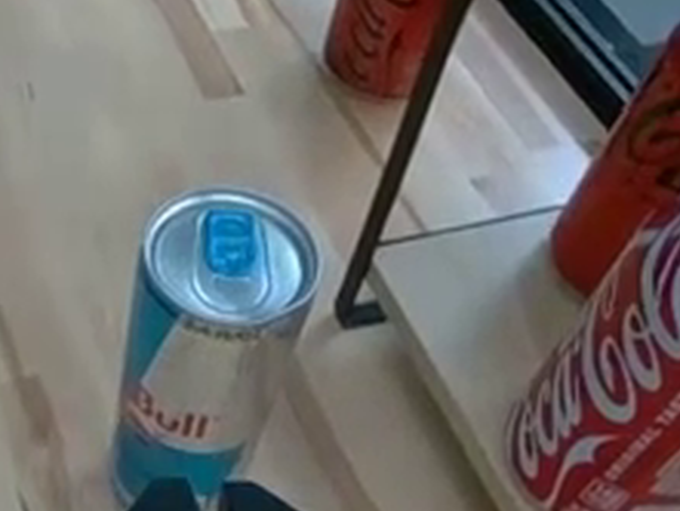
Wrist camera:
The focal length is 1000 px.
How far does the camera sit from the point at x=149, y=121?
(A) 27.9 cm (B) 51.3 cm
B
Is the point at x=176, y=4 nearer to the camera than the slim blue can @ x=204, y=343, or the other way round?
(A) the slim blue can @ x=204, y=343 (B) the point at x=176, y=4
A
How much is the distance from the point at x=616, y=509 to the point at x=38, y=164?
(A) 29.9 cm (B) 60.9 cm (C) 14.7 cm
A
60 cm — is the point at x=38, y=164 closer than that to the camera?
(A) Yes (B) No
A
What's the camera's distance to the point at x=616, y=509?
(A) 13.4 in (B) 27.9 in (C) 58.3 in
A
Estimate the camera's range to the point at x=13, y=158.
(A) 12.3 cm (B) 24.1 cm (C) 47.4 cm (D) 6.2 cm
C
